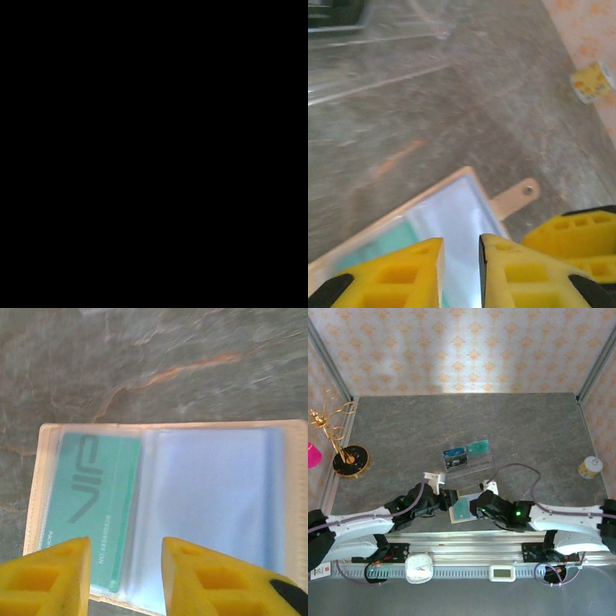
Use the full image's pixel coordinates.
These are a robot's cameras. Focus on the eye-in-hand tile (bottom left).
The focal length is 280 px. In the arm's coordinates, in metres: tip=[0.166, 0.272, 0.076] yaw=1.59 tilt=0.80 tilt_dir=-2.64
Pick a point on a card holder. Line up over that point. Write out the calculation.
Card holder: at (214, 492)
Going straight down, the gripper lands at: (175, 537)
Offset right in the picture: about 0.021 m
Offset up in the picture: about 0.023 m
Picture right, in the arm's axes = (cos(yaw), sin(yaw)) = (cos(1.59), sin(1.59)) = (-0.019, 1.000)
Picture up, in the arm's axes = (-sin(yaw), cos(yaw)) = (-1.000, -0.019)
Move = offset right * picture right + offset up * picture up = 0.021 * (-0.019, 1.000) + 0.023 * (-1.000, -0.019) = (-0.023, 0.021) m
Goal = tip + move = (0.166, 0.272) + (-0.023, 0.021) = (0.143, 0.293) m
Length of the move = sqrt((-0.023)^2 + 0.021^2) = 0.031 m
Lined up to begin with (within 0.02 m)? 0.031 >= 0.02, so no
